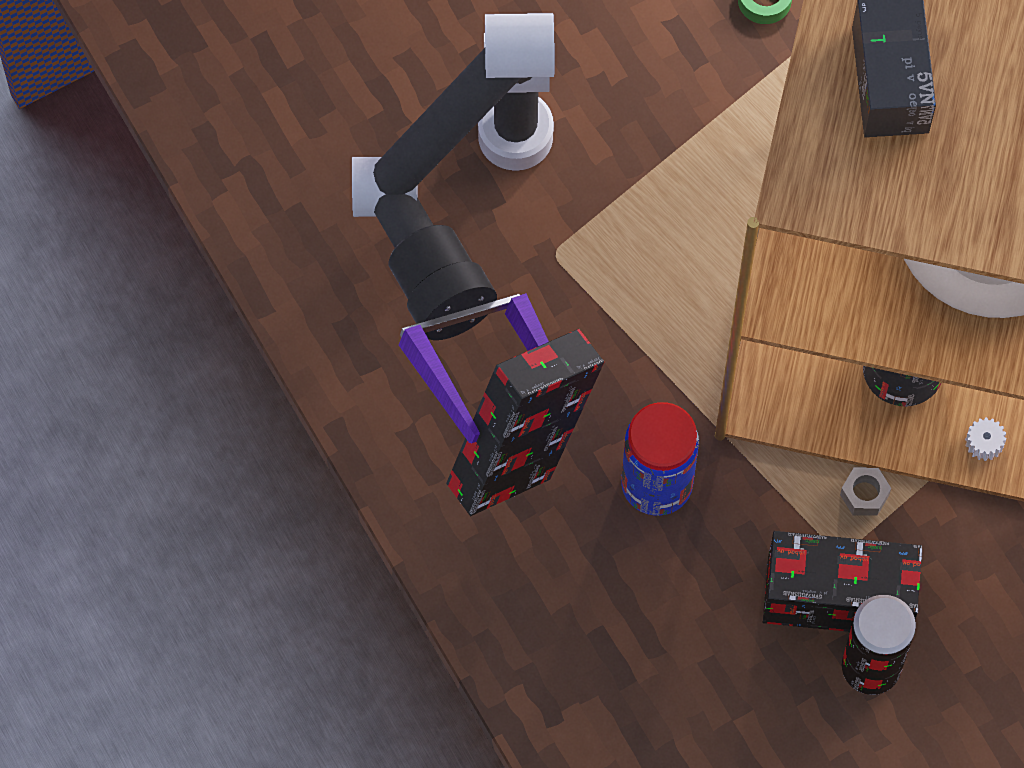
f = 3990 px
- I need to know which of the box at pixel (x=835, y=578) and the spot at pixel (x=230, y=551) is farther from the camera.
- the spot at pixel (x=230, y=551)
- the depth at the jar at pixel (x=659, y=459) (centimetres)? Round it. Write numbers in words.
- three hundred forty-seven centimetres
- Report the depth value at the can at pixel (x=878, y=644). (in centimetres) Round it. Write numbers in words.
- three hundred forty-one centimetres
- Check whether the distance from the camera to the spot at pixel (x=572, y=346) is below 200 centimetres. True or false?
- false
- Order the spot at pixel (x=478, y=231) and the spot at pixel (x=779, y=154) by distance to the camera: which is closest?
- the spot at pixel (x=779, y=154)
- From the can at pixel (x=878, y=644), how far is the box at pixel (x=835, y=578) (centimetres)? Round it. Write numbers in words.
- ten centimetres
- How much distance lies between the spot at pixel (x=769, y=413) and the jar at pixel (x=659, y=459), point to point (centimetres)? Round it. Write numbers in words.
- nineteen centimetres
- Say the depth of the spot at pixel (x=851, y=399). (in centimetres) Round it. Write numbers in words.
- three hundred sixty-two centimetres
